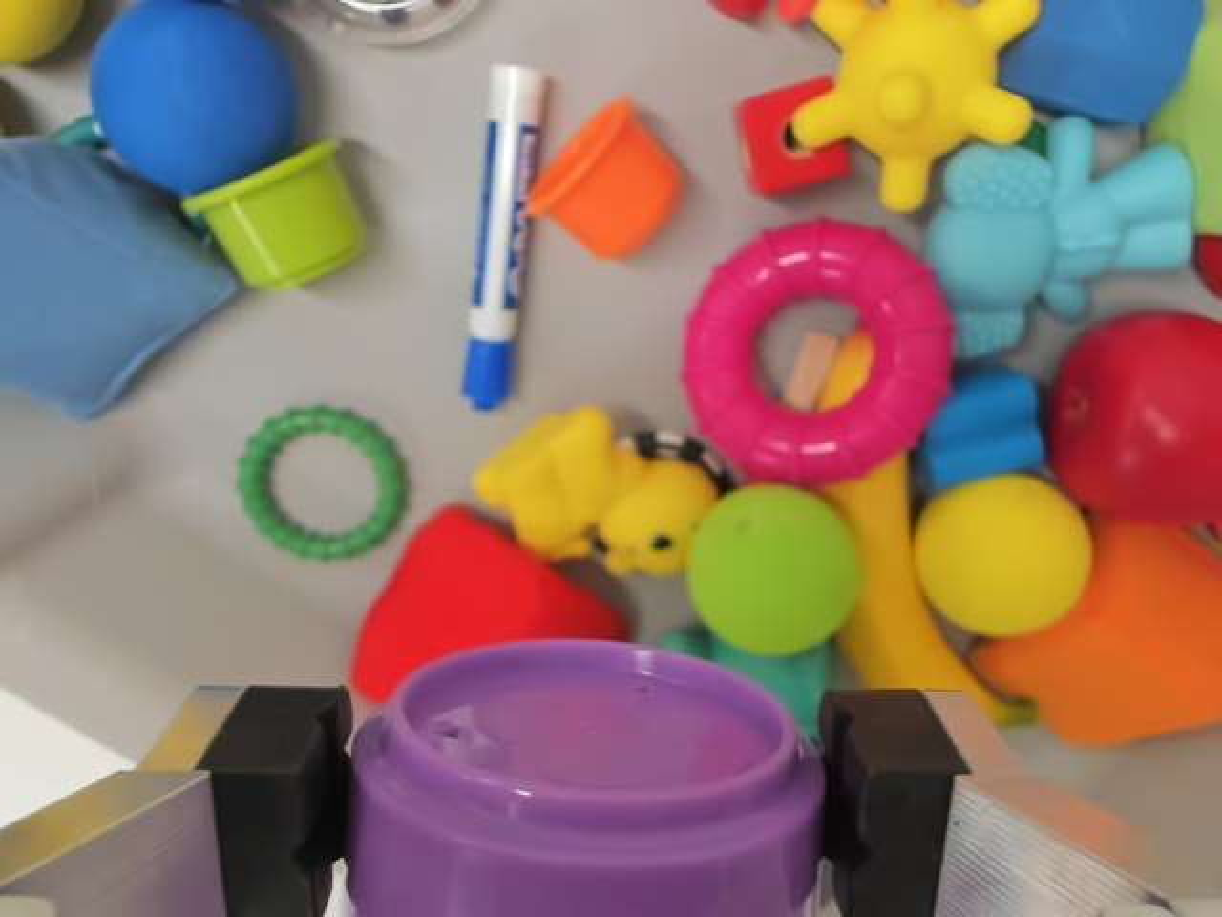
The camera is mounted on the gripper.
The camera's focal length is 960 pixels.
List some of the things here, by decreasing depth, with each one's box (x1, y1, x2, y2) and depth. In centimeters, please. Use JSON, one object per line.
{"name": "green ring", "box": [237, 405, 407, 560], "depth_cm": 38.1}
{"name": "yellow rubber toy", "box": [821, 332, 1033, 724], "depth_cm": 37.5}
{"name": "orange cup", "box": [972, 516, 1222, 747], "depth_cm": 36.6}
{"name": "yellow rubber toy", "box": [474, 407, 718, 575], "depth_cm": 35.9}
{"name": "yellow ball", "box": [915, 474, 1092, 636], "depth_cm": 34.9}
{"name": "blue whiteboard marker", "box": [462, 65, 548, 411], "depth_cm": 33.2}
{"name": "red apple", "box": [1050, 313, 1222, 525], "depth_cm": 32.9}
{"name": "pink ring toy", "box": [684, 218, 953, 487], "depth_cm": 32.7}
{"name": "green cup", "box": [183, 141, 365, 290], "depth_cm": 32.7}
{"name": "green ball", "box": [687, 485, 859, 655], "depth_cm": 32.2}
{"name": "orange cup", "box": [527, 97, 680, 258], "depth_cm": 32.1}
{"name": "blue ball", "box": [92, 0, 298, 197], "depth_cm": 29.6}
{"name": "yellow rubber toy", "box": [792, 0, 1041, 212], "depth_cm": 29.0}

